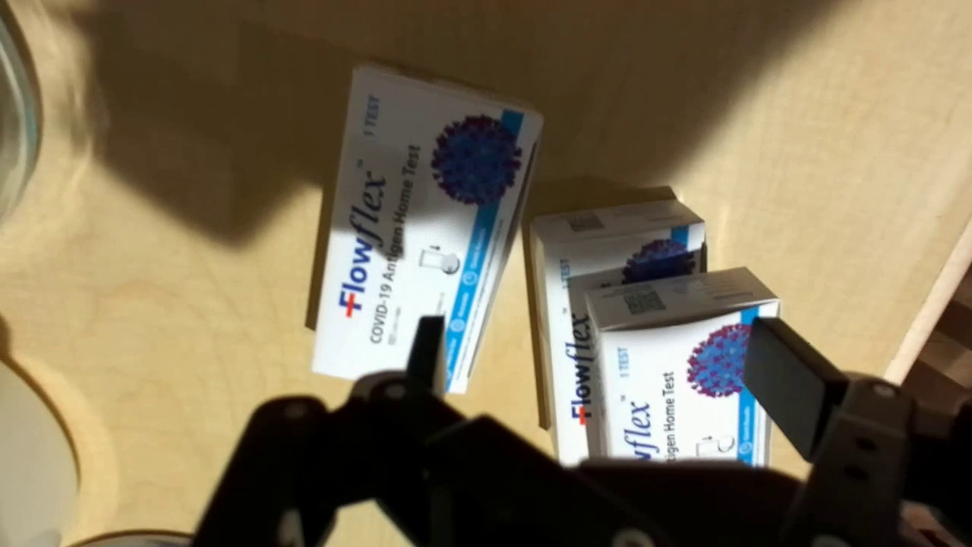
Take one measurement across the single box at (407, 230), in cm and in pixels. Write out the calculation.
True size ≈ 6.8 cm
Opposite edges: (329, 217), (511, 248)
Size in the image = √((511 − 329)² + (248 − 217)²) = 185 px
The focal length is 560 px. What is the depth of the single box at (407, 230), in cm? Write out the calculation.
Depth = focal length × true size ÷ size in the image = 560 × 6.8 ÷ 185 = 20.6 cm
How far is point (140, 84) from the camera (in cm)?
20.1
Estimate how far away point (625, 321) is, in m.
0.199
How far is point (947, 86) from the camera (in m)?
0.231
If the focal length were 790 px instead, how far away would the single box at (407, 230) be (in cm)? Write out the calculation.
Depth = focal length × true size ÷ size in the image = 790 × 6.8 ÷ 185 = 29.0 cm
